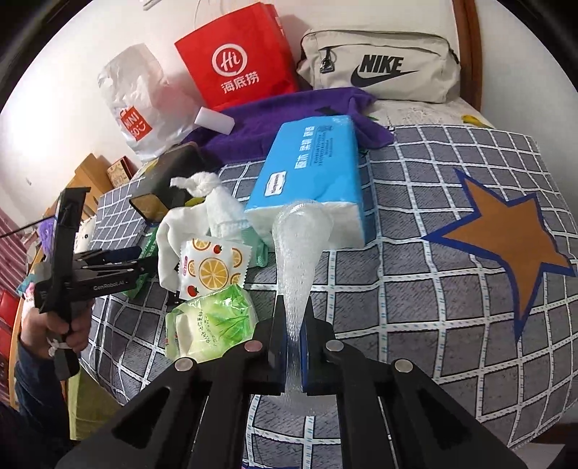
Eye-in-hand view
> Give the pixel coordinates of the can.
not in view
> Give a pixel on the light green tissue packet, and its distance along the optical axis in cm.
(212, 325), 15.6 cm
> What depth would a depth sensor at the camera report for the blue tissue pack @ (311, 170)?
17.0 cm
